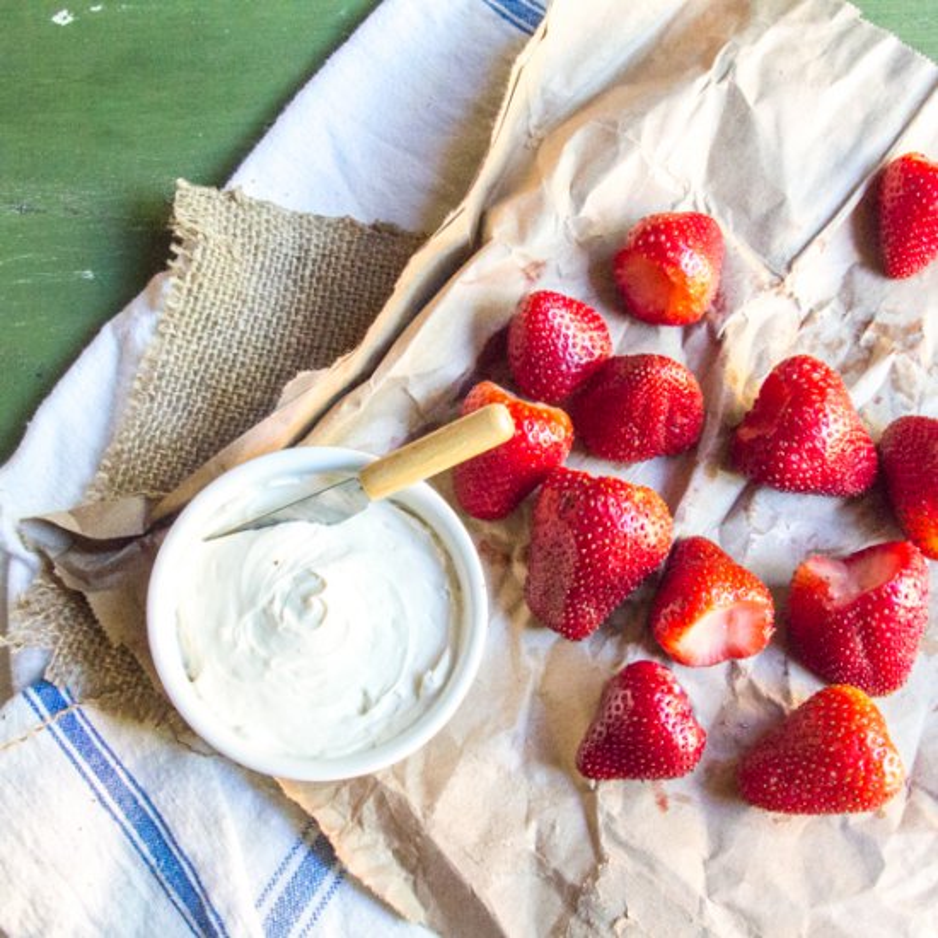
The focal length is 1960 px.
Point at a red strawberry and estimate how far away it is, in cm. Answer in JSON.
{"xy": [590, 548], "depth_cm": 55.5}
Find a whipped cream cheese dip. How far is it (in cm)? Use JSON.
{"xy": [319, 631], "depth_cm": 54.2}
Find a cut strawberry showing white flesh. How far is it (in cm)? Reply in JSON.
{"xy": [860, 616], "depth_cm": 57.0}
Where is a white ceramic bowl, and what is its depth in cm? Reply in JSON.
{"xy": [270, 495], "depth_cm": 55.3}
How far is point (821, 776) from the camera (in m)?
0.56
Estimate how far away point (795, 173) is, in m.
0.59
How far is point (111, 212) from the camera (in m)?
0.60
